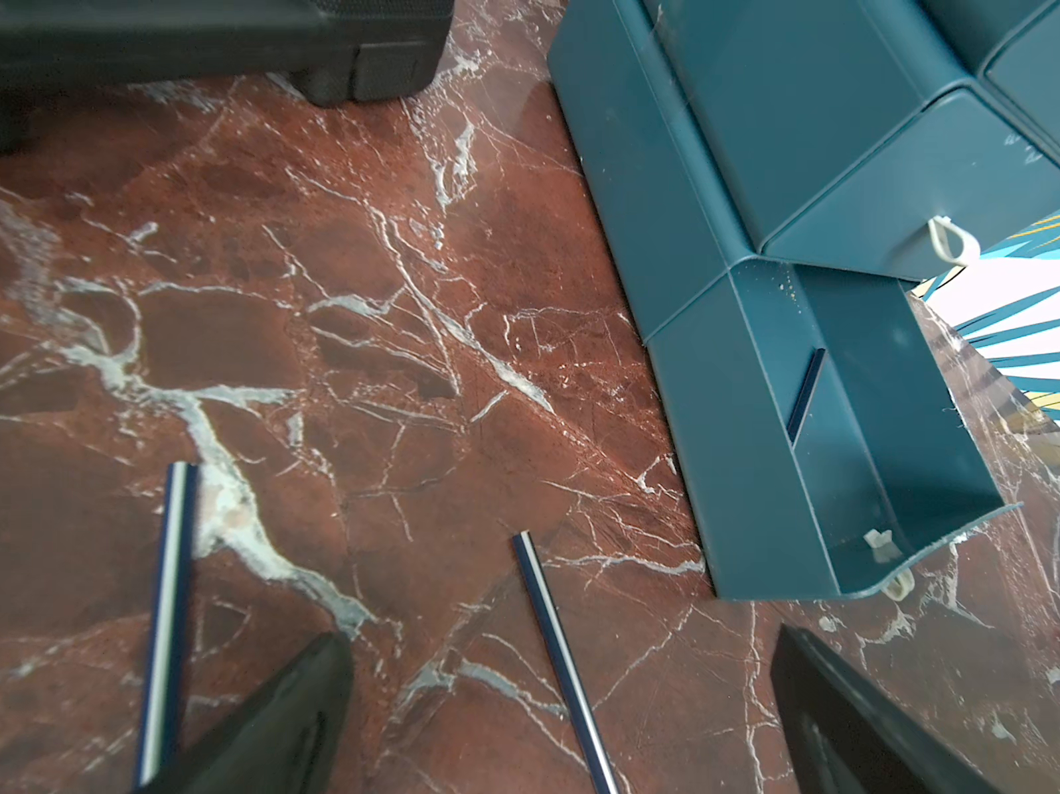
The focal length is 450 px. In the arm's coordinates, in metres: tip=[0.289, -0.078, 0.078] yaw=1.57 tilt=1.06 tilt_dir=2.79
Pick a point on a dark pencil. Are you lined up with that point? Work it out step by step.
Dark pencil: pixel (805, 399)
Spot straight below the gripper: (454, 648)
Gap right in the picture ≈ 0.214 m
Gap up in the picture ≈ 0.135 m
Picture right, in the arm's axes = (cos(yaw), sin(yaw)) = (cos(1.57), sin(1.57)) = (0.001, 1.000)
Picture up, in the arm's axes = (-sin(yaw), cos(yaw)) = (-1.000, 0.001)
Move = gap right × picture right + gap up × picture up = 0.214 × (0.001, 1.000) + 0.135 × (-1.000, 0.001) = (-0.135, 0.214) m
New position = tip + move = (0.289, -0.078) + (-0.135, 0.214) = (0.154, 0.136) m
Length of the move = √((-0.135)² + 0.214²) = 0.253 m
Lined up (within 0.02 m)? 0.253 ≥ 0.02, so no
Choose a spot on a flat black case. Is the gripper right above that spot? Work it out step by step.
Flat black case: pixel (187, 41)
Spot straight below the gripper: (454, 648)
Gap right in the picture ≈ -0.119 m
Gap up in the picture ≈ 0.158 m
Picture right, in the arm's axes = (cos(yaw), sin(yaw)) = (cos(1.57), sin(1.57)) = (0.001, 1.000)
Picture up, in the arm's axes = (-sin(yaw), cos(yaw)) = (-1.000, 0.001)
Move = gap right × picture right + gap up × picture up = -0.119 × (0.001, 1.000) + 0.158 × (-1.000, 0.001) = (-0.158, -0.119) m
New position = tip + move = (0.289, -0.078) + (-0.158, -0.119) = (0.131, -0.197) m
Length of the move = √((-0.158)² + (-0.119)²) = 0.198 m
Lined up (within 0.02 m)? 0.198 ≥ 0.02, so no
